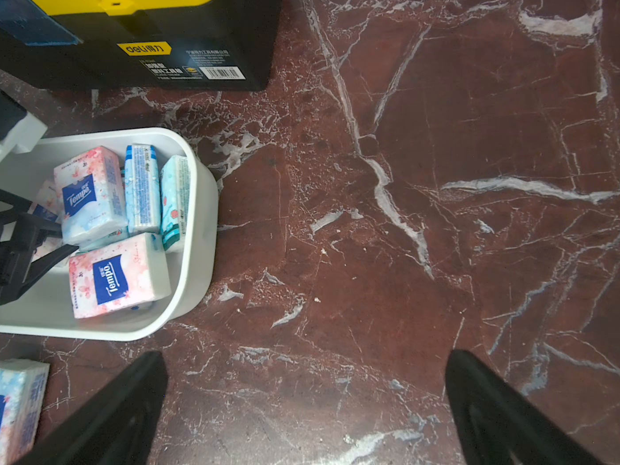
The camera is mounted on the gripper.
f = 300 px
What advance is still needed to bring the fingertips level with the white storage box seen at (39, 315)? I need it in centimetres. 13.4 cm
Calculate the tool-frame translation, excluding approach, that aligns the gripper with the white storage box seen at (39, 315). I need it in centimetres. left: 24.4 cm, then down: 12.5 cm
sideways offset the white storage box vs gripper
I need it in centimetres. left: 24.4 cm
